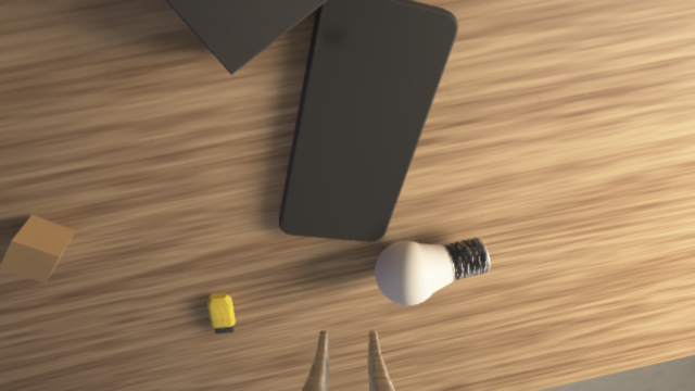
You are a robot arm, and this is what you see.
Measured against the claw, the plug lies left.
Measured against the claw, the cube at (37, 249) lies left.
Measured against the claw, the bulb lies right.
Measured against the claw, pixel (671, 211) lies right.
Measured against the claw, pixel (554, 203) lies right.
